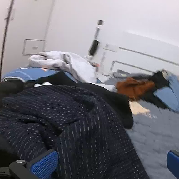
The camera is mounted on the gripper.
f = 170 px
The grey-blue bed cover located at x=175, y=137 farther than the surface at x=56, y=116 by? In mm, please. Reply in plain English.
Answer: Estimated 330 mm.
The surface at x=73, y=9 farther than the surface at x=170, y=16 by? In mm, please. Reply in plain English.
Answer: Estimated 507 mm.
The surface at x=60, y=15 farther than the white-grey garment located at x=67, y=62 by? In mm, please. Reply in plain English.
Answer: Estimated 1078 mm.
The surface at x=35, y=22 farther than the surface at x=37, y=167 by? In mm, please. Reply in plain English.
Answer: Estimated 1967 mm.
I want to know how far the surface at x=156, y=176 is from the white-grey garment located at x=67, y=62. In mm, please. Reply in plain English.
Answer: Looks like 922 mm.
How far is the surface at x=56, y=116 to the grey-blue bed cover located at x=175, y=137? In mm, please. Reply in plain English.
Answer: It comes to 571 mm.
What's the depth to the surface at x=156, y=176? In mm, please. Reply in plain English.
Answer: 391 mm.
